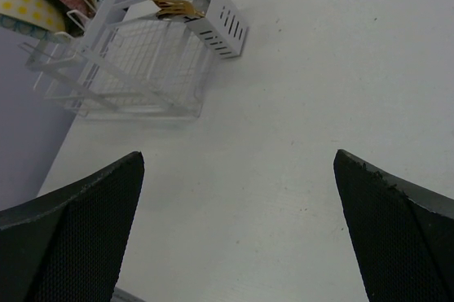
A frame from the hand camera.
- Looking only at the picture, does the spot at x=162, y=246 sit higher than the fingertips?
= no
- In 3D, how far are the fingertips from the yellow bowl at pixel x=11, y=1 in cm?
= 41.3
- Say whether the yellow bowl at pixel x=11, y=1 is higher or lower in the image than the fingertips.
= higher
